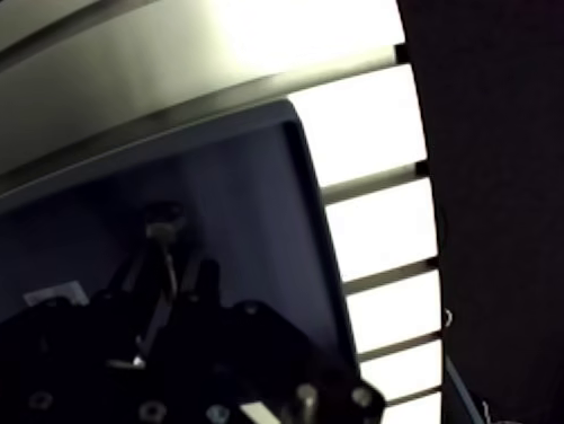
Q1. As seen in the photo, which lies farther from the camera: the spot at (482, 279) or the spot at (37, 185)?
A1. The spot at (482, 279) is deeper.

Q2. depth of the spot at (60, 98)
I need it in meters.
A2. Maybe 0.153m.

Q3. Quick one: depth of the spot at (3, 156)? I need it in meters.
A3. About 0.160m from the camera.

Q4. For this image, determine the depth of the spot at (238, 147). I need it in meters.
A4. Roughly 0.162m.

